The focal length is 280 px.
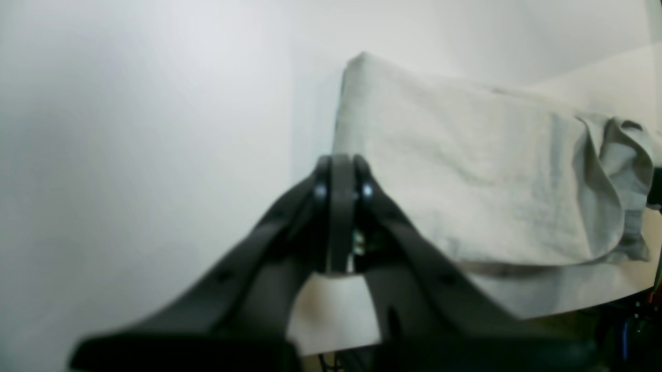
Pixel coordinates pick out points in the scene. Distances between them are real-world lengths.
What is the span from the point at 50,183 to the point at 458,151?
0.26 m

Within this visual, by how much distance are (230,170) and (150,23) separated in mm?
96

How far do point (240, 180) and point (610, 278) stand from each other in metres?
0.50

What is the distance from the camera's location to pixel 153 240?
0.575 ft

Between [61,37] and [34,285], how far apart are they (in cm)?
13.9

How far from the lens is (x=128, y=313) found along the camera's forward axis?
17.3cm

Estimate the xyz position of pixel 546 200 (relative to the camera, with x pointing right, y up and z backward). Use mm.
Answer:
(174, -10, -231)

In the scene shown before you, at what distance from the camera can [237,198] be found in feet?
0.63

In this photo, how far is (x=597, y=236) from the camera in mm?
239

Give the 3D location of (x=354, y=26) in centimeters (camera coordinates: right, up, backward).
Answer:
(1.3, 12.1, -20.9)

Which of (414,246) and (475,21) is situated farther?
(475,21)

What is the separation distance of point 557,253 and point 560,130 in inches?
4.01

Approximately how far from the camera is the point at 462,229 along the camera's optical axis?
0.704 feet

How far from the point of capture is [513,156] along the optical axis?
0.736 ft

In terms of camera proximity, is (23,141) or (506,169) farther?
(506,169)

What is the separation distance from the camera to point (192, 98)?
0.580 feet

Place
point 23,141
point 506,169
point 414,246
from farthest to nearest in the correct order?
point 506,169 → point 23,141 → point 414,246

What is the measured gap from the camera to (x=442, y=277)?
0.07m

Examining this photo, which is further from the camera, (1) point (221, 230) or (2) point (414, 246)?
(1) point (221, 230)

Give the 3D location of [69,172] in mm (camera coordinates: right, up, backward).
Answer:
(-151, 9, -157)

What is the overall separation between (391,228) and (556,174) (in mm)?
226

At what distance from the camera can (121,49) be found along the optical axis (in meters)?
0.16

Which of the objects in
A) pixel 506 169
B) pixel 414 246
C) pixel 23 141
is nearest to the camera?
pixel 414 246
